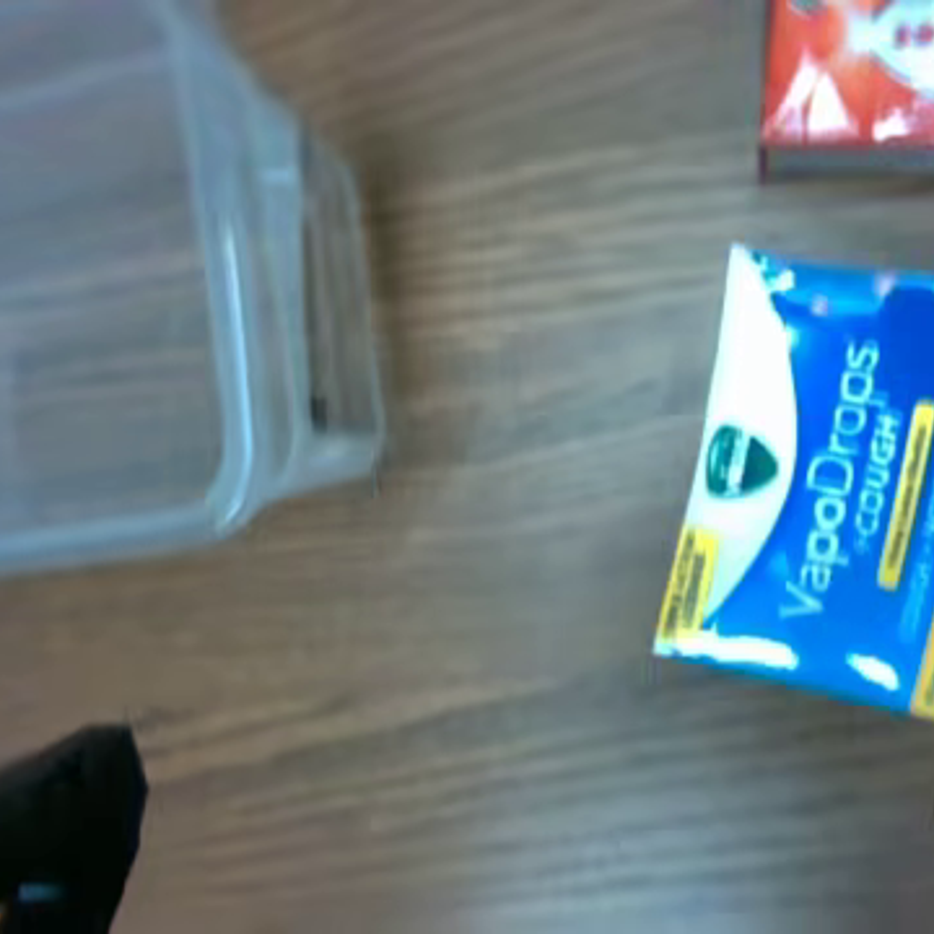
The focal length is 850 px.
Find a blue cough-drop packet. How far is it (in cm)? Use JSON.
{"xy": [857, 486], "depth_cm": 21.6}
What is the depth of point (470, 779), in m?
0.278
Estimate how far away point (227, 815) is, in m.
0.300
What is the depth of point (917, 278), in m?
0.212
